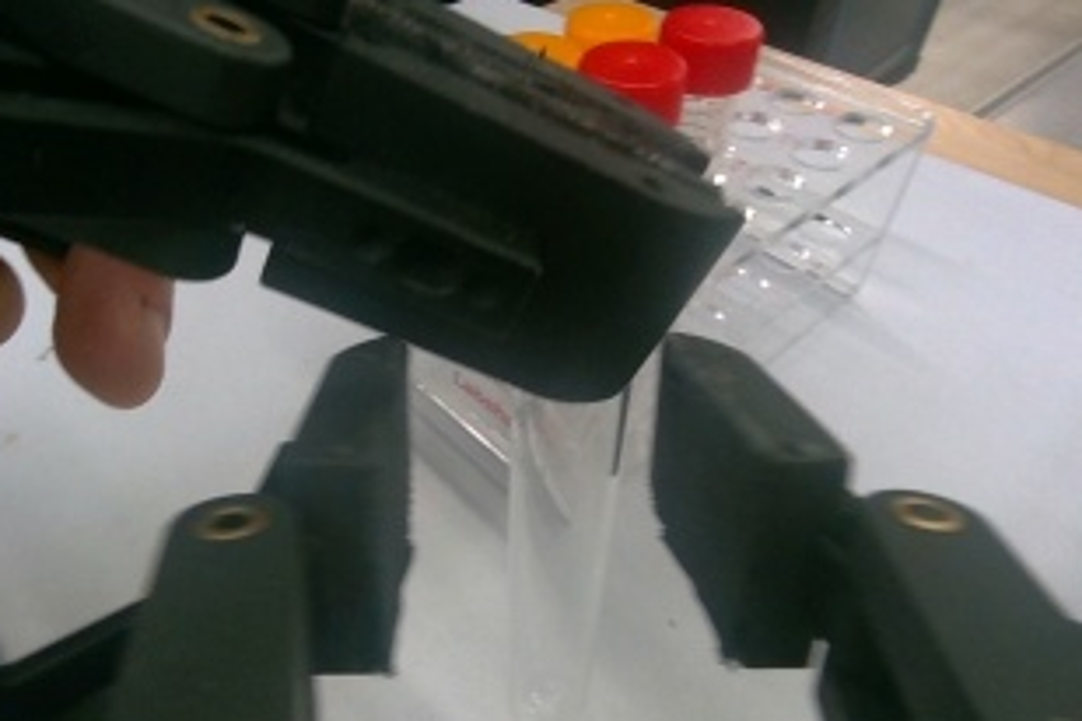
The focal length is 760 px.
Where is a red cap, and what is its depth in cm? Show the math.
Position in the image: (709, 29)
Endpoints: (677, 49), (758, 49)
Apparent size = 758 − 677 = 81 px
True size ≈ 1.6 cm
Depth = focal length × true size / apparent size = 760 × 1.6 / 81 = 15.0 cm
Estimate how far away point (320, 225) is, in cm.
6.1
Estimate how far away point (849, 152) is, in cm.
22.9
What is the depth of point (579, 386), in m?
0.07
